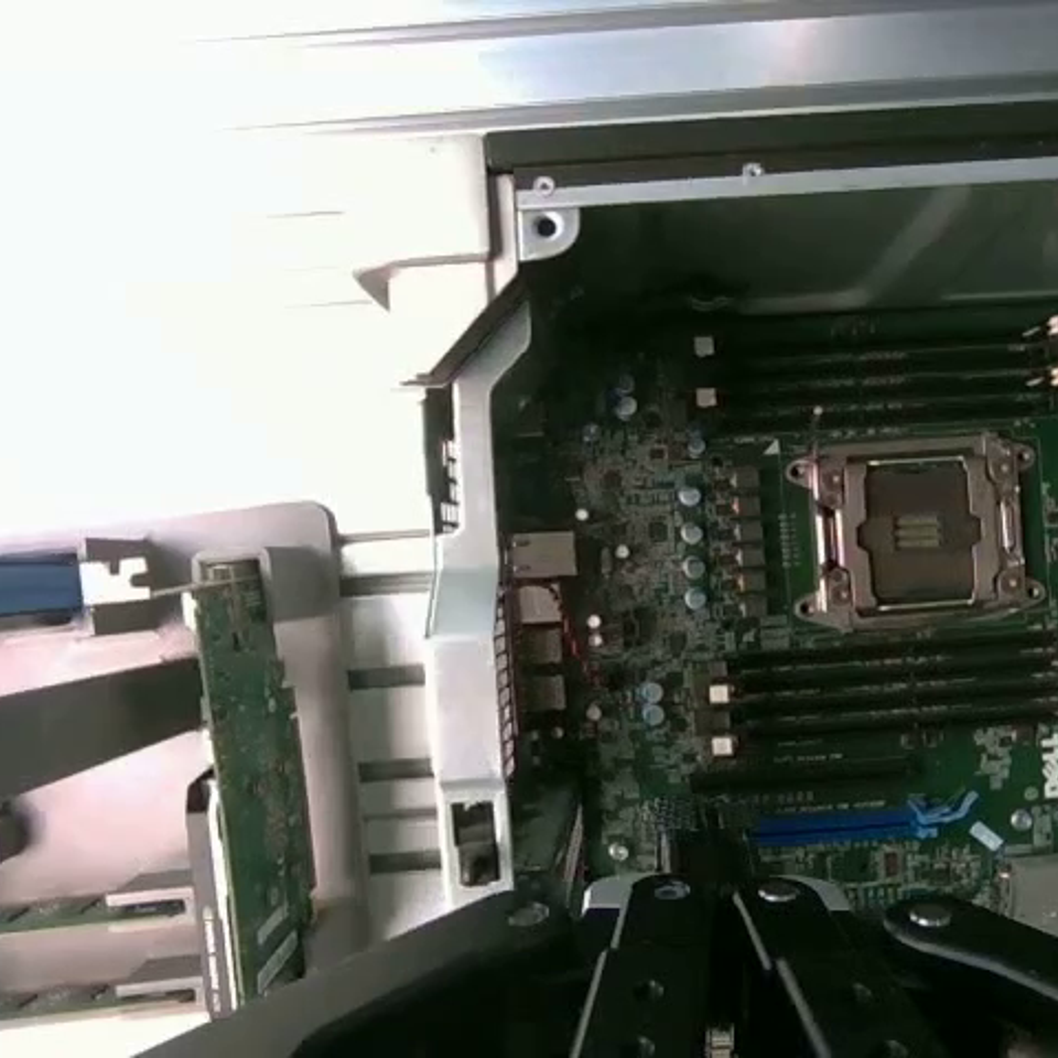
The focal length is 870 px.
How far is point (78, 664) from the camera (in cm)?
35.9
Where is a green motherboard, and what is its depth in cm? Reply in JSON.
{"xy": [1039, 748], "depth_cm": 35.5}
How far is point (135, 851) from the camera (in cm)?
35.8
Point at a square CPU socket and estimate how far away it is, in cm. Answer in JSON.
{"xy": [915, 516], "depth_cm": 35.3}
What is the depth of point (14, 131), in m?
0.371
